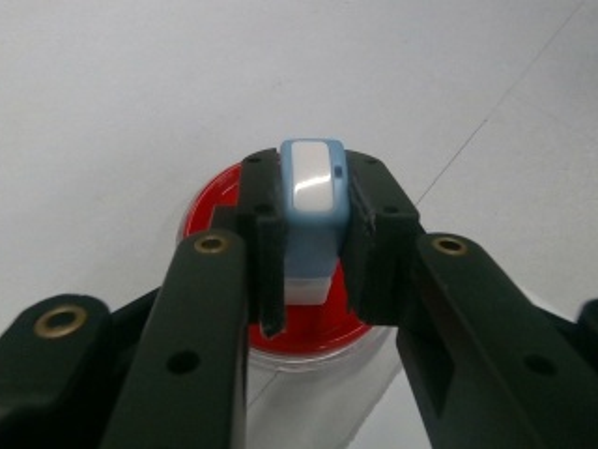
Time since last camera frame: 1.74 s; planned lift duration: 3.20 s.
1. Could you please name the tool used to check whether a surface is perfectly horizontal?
A spirit level.
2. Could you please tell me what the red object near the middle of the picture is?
It is a round, red, dish-like object with a clear rim.
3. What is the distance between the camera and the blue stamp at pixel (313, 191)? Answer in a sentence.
The camera is 4 in from the blue stamp at pixel (313, 191).
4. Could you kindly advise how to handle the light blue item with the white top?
Please hold it gently but firmly by its sides, and keep it upright when setting it down.
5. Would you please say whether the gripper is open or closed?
The gripper is closed on a light blue and white item.
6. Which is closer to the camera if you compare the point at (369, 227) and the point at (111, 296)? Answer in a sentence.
The closer one is the point at (369, 227).
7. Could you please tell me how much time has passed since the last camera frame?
It has been 1.74 s since the last camera frame.
